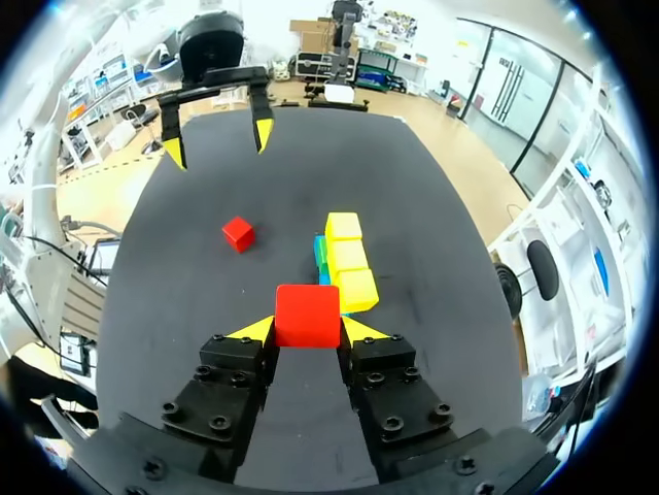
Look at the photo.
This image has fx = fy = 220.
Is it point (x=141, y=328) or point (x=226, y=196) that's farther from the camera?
point (x=226, y=196)
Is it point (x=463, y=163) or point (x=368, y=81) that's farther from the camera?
point (x=368, y=81)
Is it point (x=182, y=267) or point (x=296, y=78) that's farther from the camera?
point (x=296, y=78)
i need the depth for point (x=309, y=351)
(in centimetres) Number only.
22.3
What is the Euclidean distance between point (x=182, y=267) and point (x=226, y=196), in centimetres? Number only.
14.0
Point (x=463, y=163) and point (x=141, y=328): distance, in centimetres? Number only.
285.9
